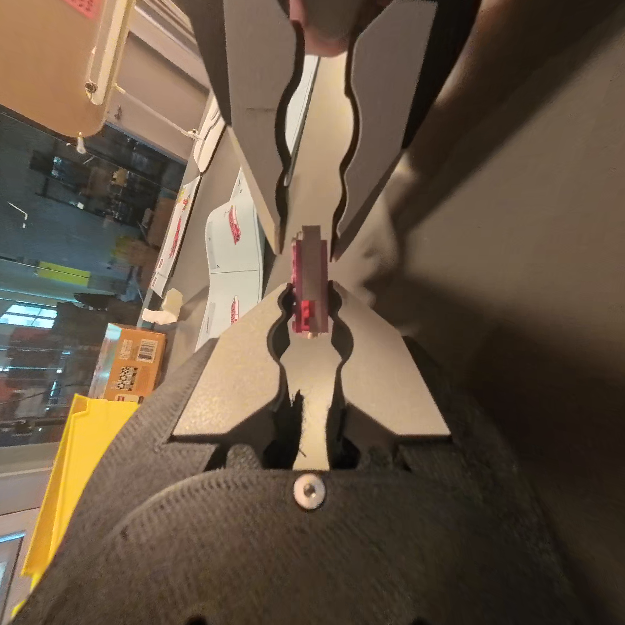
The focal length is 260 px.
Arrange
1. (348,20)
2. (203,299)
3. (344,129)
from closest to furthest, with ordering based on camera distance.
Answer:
(348,20), (344,129), (203,299)

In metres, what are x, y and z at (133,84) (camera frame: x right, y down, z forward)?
(-2.047, -2.611, 3.006)

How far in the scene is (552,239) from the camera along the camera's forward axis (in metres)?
0.094

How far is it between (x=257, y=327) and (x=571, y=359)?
4.17 inches

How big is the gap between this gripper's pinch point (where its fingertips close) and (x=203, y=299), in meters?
0.238

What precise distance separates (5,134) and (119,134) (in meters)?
1.274

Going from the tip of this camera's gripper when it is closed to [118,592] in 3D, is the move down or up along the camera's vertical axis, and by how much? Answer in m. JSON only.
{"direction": "down", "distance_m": 0.057}

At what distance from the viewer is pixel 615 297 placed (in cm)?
8.0

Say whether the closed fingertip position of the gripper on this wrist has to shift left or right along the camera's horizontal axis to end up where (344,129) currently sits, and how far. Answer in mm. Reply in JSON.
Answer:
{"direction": "right", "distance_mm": 24}

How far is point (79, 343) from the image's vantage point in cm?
344.0

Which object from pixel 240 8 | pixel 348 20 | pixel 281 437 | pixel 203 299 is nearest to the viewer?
pixel 240 8

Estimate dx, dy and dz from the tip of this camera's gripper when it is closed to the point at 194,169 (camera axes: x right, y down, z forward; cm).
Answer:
(-24.1, -27.7, 38.2)

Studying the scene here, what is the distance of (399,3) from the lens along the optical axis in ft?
0.274

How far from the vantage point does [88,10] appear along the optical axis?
349 millimetres

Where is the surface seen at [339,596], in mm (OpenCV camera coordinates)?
(4, 42, 39)

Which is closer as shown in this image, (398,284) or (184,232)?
(398,284)

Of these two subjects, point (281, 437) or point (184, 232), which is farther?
point (184, 232)

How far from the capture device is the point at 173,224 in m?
0.560

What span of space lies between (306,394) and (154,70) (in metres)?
4.487

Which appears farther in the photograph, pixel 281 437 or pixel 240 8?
pixel 281 437

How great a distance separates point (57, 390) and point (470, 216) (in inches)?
170.46

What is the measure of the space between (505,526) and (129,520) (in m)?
0.069

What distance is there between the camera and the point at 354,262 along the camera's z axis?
0.162 m

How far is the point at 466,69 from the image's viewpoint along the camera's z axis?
13.3 cm

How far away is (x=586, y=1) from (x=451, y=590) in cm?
19.2

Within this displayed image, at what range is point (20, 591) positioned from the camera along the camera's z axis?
1.935 metres

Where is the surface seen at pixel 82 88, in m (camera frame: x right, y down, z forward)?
(-0.330, -0.322, 0.376)
